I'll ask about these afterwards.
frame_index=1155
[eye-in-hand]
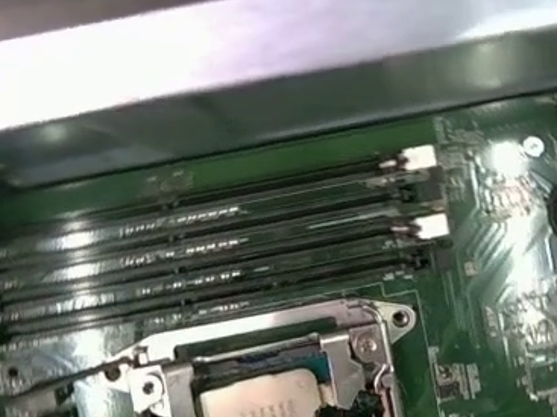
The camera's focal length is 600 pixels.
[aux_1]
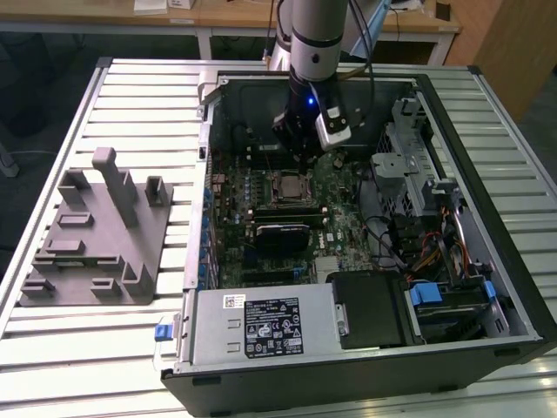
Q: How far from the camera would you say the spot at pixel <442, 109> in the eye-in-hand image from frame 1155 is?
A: 19.2 cm.
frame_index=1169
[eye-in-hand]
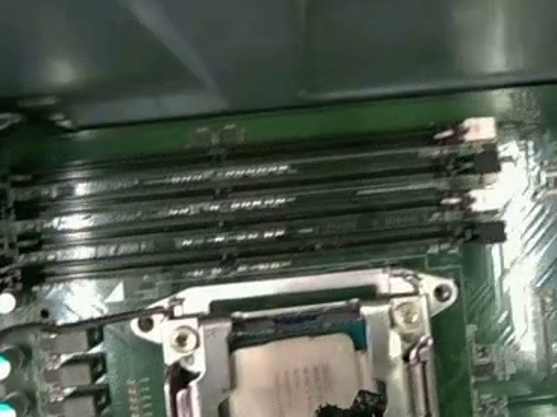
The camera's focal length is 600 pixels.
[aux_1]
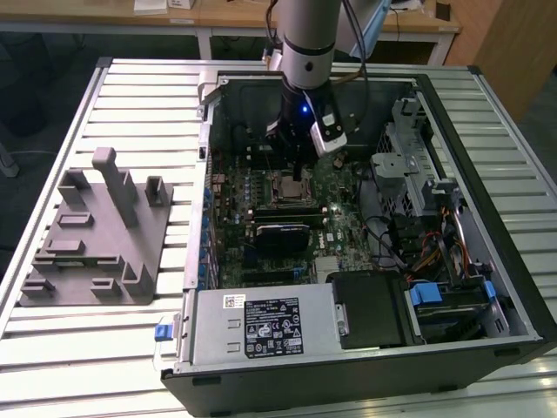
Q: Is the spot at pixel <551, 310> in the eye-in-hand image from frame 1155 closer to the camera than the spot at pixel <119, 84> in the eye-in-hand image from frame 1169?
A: No.
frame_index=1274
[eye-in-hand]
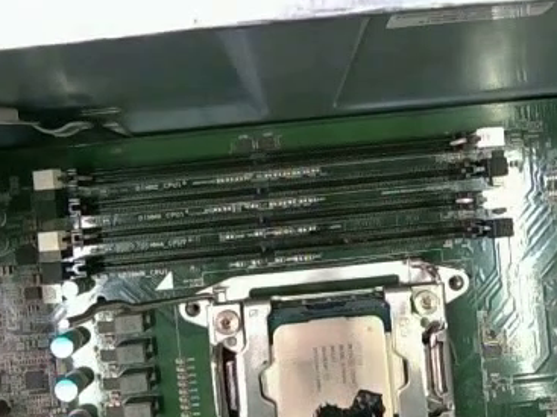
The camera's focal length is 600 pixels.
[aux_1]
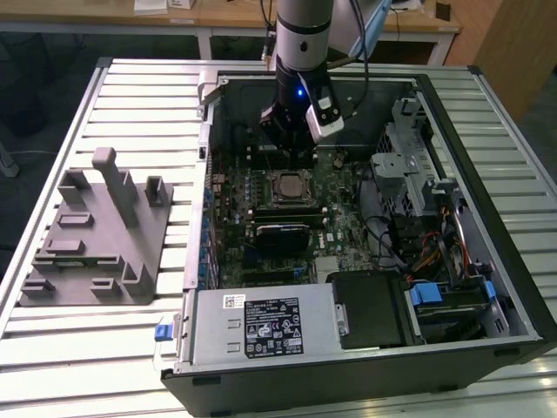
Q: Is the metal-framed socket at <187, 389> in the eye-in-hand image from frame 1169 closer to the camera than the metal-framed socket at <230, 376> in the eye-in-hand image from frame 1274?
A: Yes.
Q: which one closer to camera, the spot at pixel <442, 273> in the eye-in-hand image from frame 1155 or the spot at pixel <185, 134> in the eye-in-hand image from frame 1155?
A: The spot at pixel <185, 134> in the eye-in-hand image from frame 1155.
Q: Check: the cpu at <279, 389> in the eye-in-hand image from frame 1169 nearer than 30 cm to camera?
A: Yes.
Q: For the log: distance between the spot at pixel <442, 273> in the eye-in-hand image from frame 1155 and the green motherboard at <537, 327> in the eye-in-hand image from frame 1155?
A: 3.6 cm.
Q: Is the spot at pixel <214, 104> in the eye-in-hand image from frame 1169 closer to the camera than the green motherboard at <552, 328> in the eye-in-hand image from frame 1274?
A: Yes.
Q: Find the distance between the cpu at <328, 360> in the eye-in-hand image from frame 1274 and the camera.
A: 20.9 cm.
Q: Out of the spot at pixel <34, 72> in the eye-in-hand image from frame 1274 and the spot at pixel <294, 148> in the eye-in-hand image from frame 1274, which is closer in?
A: The spot at pixel <34, 72> in the eye-in-hand image from frame 1274.
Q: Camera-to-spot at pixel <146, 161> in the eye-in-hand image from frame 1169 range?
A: 19.2 cm.
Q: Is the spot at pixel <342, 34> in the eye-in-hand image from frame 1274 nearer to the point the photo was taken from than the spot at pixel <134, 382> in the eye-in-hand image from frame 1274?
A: Yes.
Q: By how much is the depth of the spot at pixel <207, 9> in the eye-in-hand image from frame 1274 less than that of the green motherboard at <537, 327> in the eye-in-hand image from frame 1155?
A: 12.7 cm.
